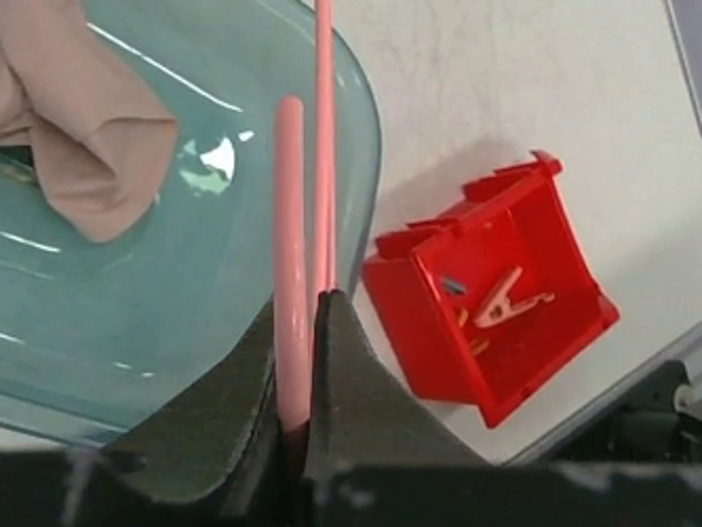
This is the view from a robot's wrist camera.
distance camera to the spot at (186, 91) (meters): 0.478
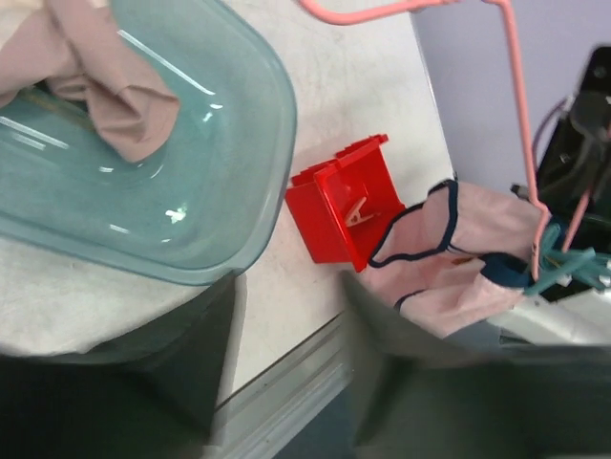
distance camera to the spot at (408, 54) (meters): 0.666
